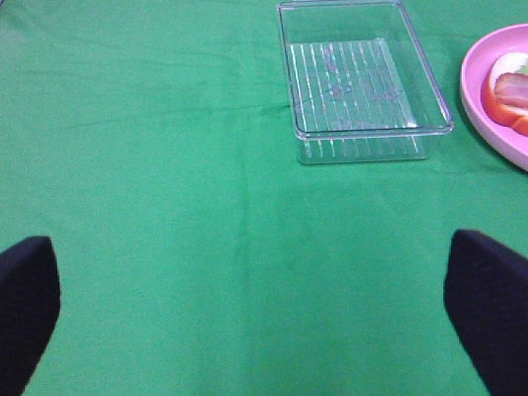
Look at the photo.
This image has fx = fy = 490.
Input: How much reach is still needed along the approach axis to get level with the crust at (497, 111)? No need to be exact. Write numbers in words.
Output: Thirty-four centimetres.
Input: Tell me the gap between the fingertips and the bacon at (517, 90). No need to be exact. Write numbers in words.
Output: Forty-one centimetres.
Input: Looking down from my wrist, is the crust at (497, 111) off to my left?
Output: No.
